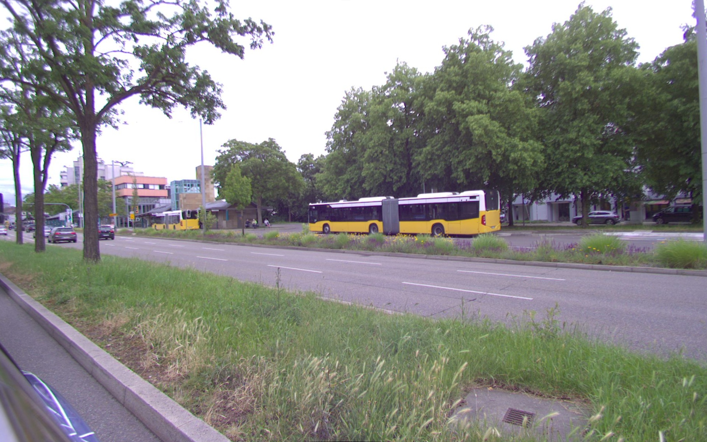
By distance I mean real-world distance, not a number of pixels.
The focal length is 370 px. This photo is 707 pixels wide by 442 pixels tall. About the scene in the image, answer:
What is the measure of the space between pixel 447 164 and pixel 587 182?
9.25m

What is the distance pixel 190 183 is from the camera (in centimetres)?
6902

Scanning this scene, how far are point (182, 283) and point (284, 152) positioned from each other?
45065mm

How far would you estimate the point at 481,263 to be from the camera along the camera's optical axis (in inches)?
536

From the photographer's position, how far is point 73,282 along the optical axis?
25.6 ft

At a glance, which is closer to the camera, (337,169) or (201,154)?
(201,154)

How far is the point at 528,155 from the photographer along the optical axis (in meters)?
23.8

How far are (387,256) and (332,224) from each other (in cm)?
1674

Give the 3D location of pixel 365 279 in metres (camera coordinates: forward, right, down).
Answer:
(9.74, 0.45, 1.52)

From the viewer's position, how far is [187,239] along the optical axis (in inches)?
1326

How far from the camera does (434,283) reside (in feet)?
29.8

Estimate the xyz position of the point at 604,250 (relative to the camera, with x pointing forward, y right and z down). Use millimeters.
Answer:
(12166, 8502, 996)

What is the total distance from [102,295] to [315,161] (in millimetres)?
73259

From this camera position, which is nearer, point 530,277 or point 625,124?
point 530,277

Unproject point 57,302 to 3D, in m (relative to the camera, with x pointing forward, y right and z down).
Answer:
(6.51, -5.14, 1.43)

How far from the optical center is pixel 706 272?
31.8 feet

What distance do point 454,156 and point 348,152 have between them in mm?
13581

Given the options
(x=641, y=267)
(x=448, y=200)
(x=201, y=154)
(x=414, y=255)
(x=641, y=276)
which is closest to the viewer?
(x=641, y=276)

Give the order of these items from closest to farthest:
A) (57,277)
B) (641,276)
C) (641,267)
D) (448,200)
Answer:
(57,277)
(641,276)
(641,267)
(448,200)

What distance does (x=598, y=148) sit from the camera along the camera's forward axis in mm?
26770

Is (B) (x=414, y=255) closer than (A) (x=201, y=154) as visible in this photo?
Yes

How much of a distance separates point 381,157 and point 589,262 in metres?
21.9

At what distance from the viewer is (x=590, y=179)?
2502 cm
